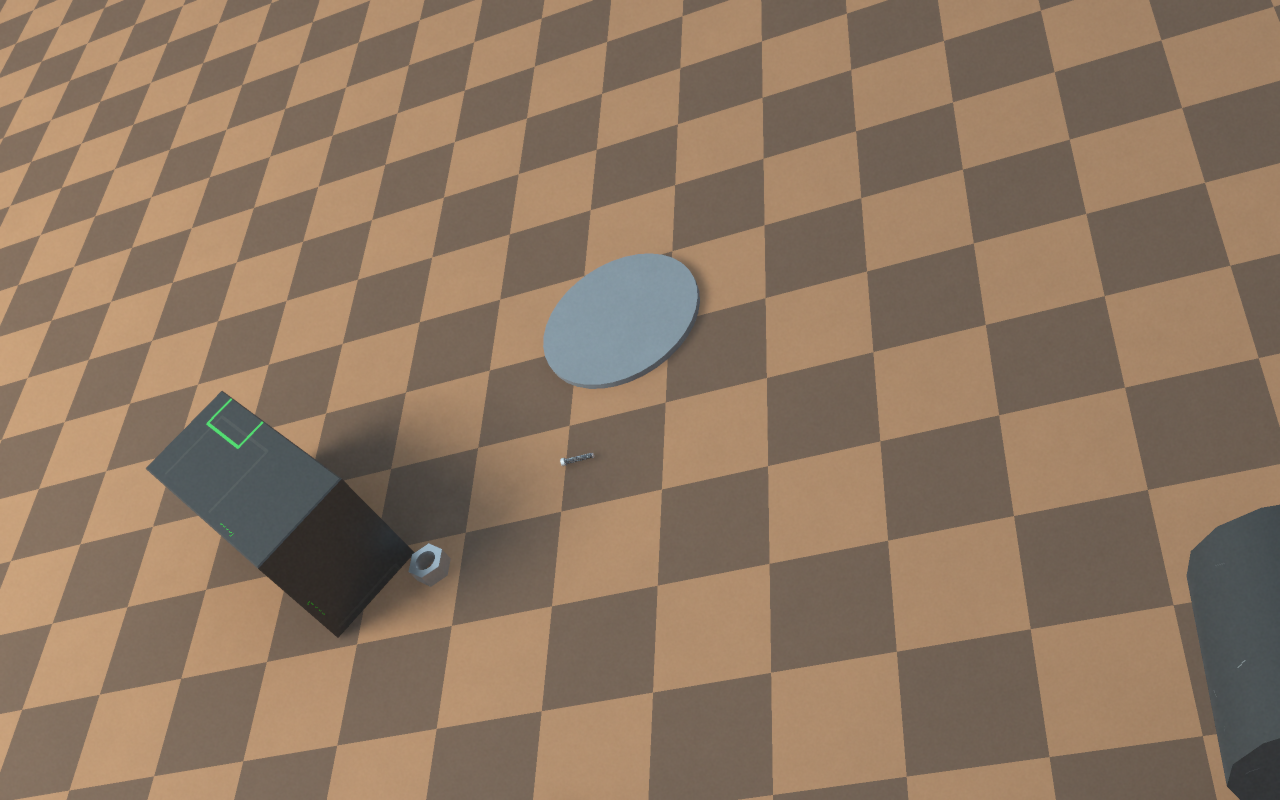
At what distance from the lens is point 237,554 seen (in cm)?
86.5

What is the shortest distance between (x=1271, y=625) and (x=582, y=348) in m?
0.521

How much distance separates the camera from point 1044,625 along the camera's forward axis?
617 mm

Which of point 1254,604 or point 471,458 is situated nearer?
point 1254,604

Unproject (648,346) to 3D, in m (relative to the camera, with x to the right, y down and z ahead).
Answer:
(0.005, -0.031, 0.821)

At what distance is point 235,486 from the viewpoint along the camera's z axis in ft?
2.563

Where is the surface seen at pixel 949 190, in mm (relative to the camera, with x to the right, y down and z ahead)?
(175, -118, 803)

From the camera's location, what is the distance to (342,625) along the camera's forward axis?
785 mm

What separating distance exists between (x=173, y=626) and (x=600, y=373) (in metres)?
0.298

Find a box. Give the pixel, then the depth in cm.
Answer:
[282,511], 75.2 cm

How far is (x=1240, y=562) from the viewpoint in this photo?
38.5 centimetres

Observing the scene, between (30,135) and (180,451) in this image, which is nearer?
(180,451)

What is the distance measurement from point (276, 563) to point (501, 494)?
0.431 feet

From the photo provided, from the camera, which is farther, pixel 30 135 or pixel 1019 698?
pixel 30 135

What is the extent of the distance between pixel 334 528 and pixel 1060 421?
37.7cm

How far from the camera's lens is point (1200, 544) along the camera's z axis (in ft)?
1.321

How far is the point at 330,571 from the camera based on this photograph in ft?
2.514

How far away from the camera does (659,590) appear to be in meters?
0.715
